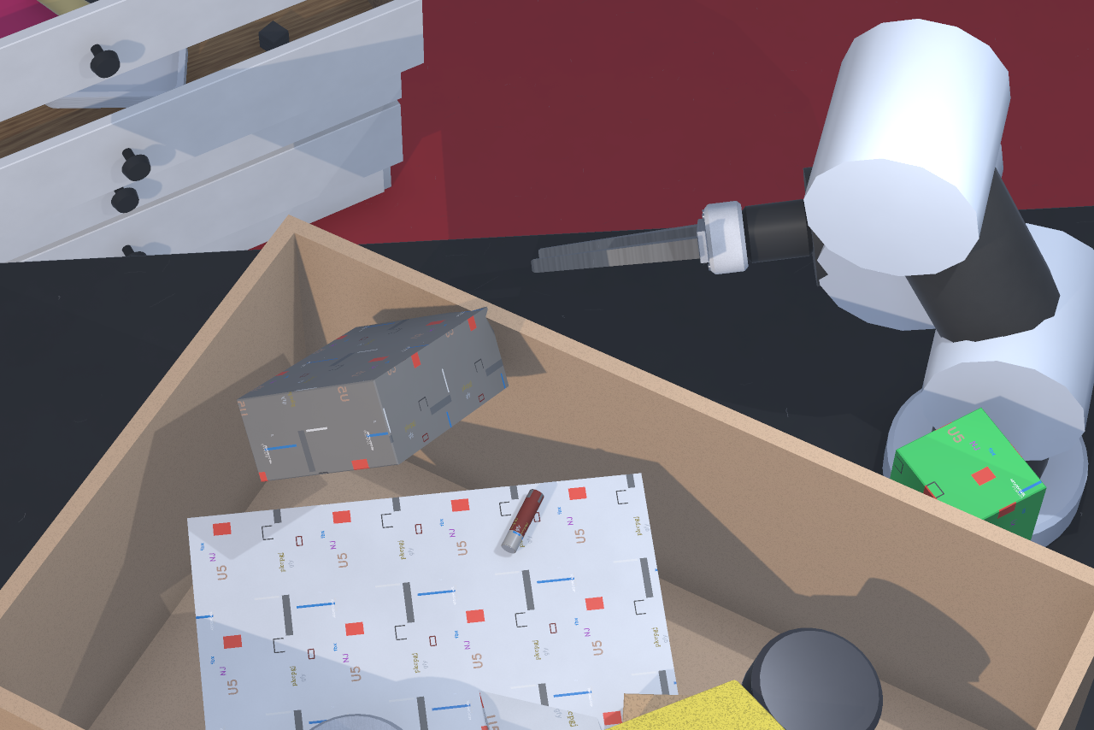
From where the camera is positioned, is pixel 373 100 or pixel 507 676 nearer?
pixel 507 676

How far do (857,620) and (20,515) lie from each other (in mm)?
600

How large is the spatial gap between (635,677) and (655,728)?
0.086 m

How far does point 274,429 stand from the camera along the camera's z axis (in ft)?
5.497

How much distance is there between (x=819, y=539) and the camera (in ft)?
5.764

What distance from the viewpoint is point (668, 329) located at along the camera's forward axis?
6.649ft

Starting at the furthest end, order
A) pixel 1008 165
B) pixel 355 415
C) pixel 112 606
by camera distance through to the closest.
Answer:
pixel 1008 165 > pixel 112 606 > pixel 355 415

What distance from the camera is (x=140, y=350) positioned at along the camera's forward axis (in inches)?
79.05

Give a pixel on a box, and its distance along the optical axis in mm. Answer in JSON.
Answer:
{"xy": [373, 395], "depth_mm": 1635}

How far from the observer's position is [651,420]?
1.750 m

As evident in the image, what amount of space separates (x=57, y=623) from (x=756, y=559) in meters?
0.466

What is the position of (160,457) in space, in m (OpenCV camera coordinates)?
(-0.250, 0.060, 1.742)

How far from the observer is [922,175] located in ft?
5.308

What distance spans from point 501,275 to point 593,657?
0.433 meters

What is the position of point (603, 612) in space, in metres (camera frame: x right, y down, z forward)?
(0.036, 0.158, 1.723)

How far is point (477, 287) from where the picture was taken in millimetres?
2047

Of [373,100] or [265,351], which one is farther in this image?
[373,100]

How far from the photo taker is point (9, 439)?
6.429ft
